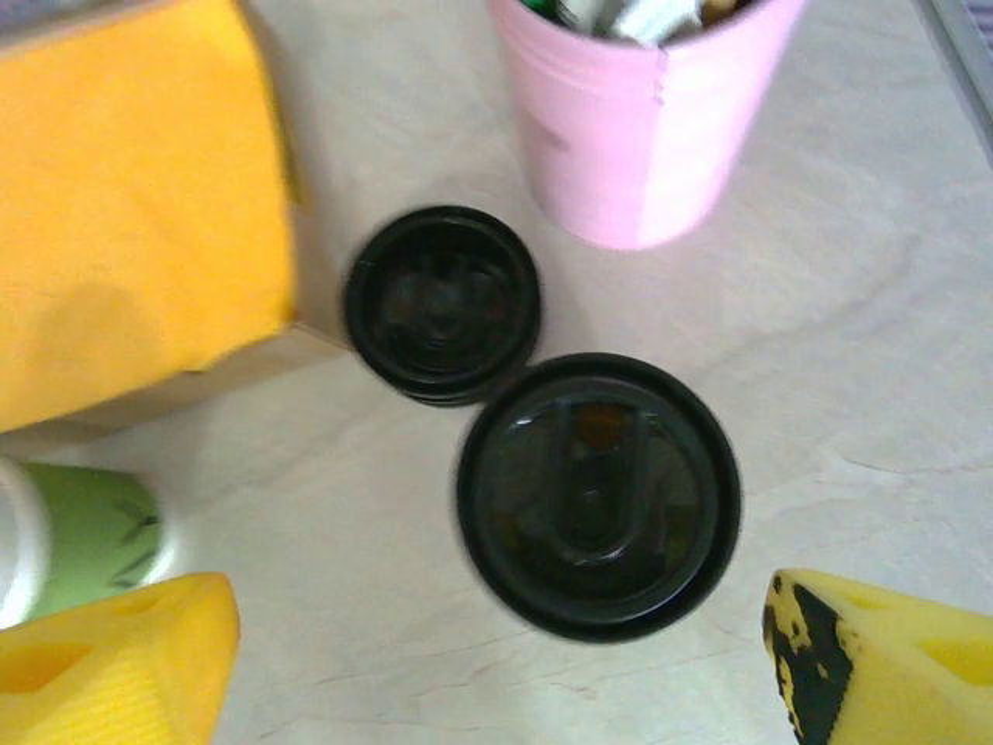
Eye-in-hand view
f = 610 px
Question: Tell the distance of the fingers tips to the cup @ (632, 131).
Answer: 164 millimetres

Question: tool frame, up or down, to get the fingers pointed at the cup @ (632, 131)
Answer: up

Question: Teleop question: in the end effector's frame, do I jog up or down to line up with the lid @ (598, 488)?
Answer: down

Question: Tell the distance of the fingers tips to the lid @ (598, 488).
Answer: 92 millimetres

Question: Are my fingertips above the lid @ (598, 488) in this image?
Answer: no

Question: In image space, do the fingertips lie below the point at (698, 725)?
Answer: no

